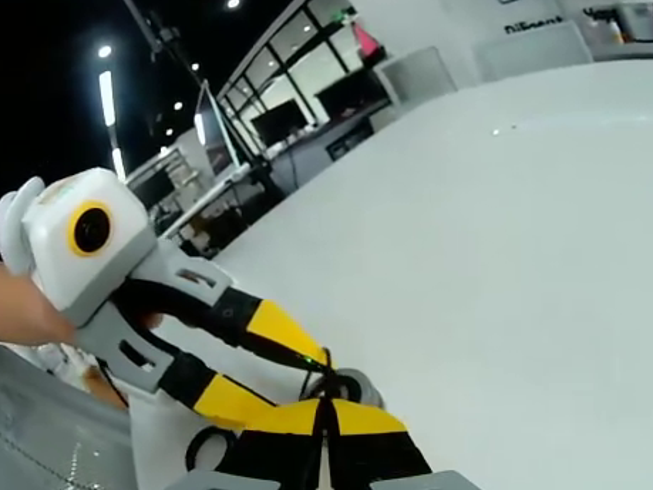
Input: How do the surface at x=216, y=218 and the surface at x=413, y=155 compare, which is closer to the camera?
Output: the surface at x=413, y=155
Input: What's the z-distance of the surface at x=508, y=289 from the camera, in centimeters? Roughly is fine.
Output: approximately 15 centimetres
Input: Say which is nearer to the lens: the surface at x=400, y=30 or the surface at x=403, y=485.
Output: the surface at x=403, y=485
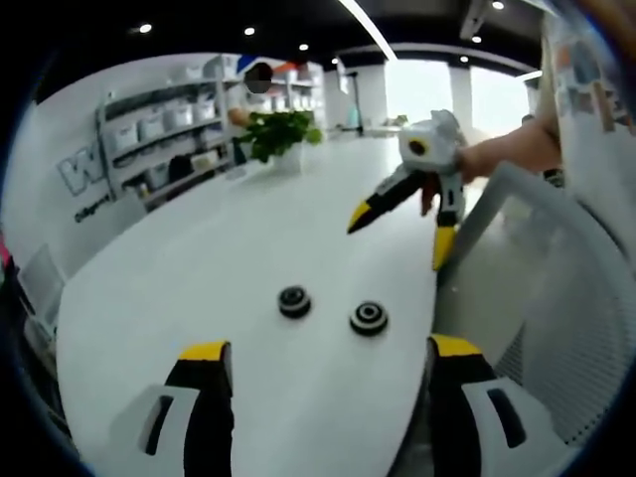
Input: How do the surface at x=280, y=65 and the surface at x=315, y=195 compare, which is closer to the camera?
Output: the surface at x=315, y=195
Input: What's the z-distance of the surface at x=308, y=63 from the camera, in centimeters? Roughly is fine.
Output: approximately 316 centimetres
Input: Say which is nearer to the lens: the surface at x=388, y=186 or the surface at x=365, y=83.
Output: the surface at x=388, y=186
